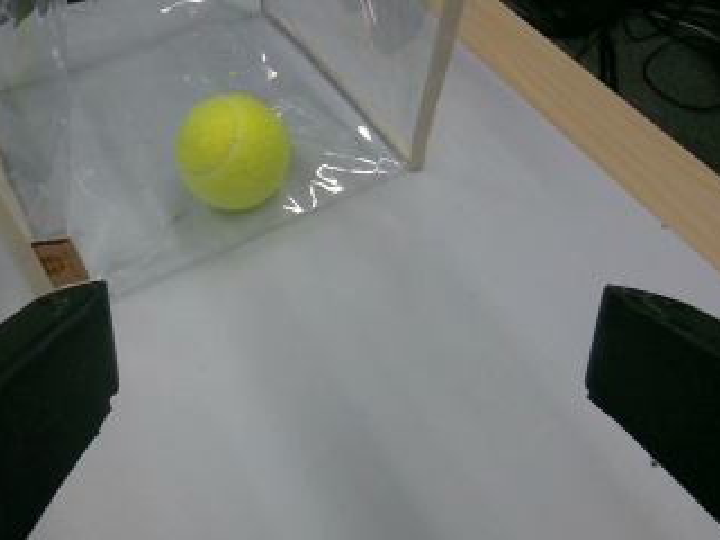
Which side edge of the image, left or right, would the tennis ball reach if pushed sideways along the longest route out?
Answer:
right
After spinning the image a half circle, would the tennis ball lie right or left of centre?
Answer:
right
